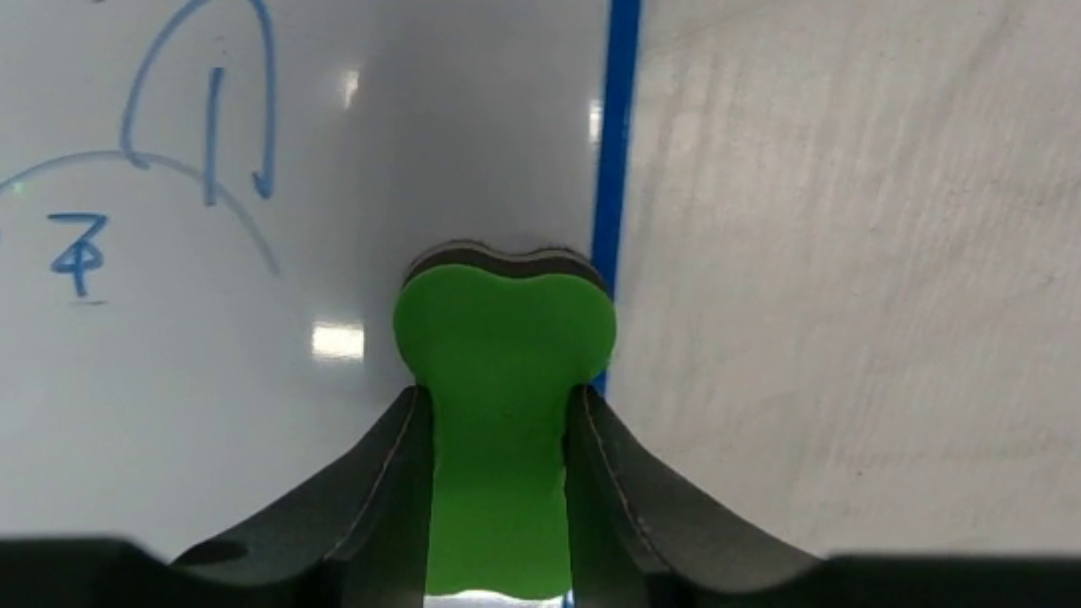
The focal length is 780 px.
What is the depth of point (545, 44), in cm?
14.1
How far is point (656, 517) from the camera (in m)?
0.09
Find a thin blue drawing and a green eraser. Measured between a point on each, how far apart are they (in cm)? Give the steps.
Thin blue drawing: pixel (80, 257), depth ≈ 15.6 cm
Green eraser: pixel (499, 334), depth ≈ 14.9 cm
Offset across the image ≈ 8.6 cm
Depth offset = 15.6 - 14.9 = 0.7 cm
Straight-line distance = sqrt(offset across the image^2 + depth offset^2) = sqrt(8.6^2 + 0.7^2) = 8.6 cm
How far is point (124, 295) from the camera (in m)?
0.16
